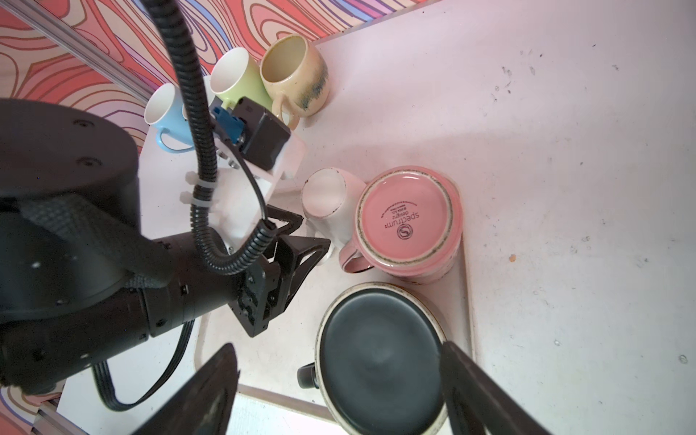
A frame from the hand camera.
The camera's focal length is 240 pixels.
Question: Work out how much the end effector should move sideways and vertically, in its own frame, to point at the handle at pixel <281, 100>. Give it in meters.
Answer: Left 0.072 m; up 0.069 m

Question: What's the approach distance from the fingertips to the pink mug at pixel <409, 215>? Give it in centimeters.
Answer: 11.0 cm

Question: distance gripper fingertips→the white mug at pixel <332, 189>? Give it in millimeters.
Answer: 167 mm

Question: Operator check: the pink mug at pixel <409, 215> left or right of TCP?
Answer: Right

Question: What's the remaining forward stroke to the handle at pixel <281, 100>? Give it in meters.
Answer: 0.328 m

